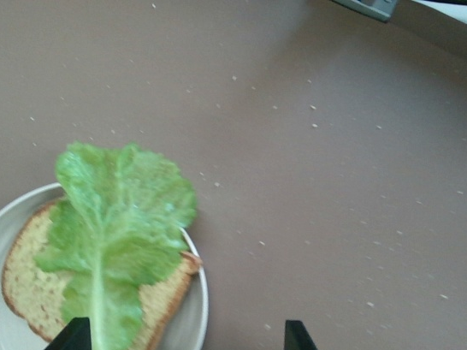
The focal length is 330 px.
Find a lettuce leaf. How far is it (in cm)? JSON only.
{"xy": [114, 234], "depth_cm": 24.2}
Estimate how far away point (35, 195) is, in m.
0.276
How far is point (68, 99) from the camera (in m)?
0.319
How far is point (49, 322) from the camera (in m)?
0.259
